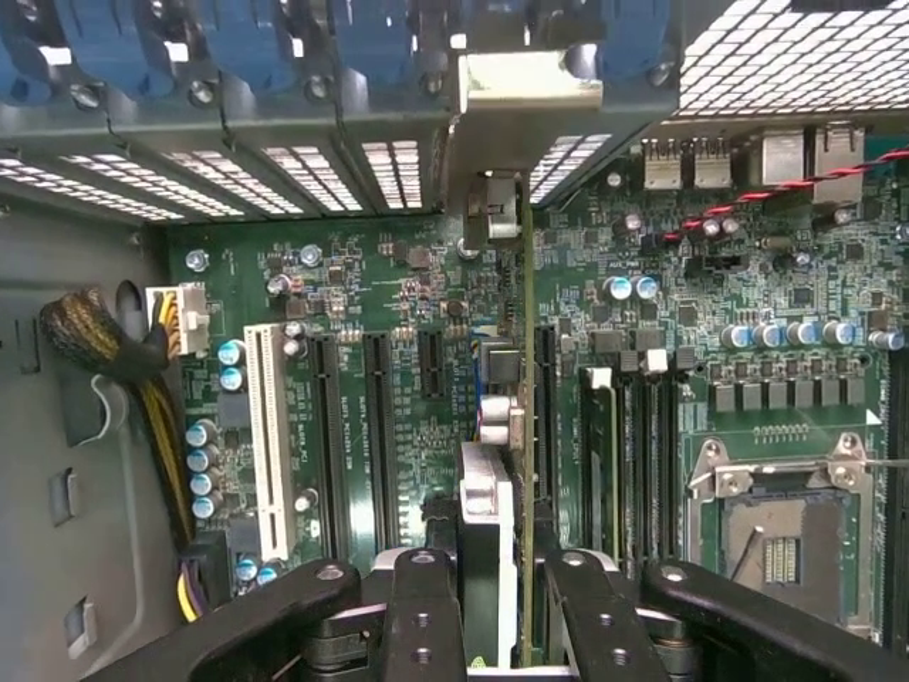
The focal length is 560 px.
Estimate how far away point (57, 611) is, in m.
0.148
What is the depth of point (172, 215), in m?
0.183
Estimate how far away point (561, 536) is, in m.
0.215
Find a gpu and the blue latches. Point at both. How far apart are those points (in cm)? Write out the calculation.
Gpu: at (486, 547), depth ≈ 12.2 cm
Blue latches: at (142, 43), depth ≈ 8.6 cm
Difference across the image ≈ 10.7 cm
Depth difference = 12.2 − 8.6 = 3.6 cm
Total distance = √(difference across the image² + depth difference²) = √(10.7² + 3.6²) = 11.3 cm
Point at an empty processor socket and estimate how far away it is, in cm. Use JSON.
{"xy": [774, 519], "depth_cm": 21.9}
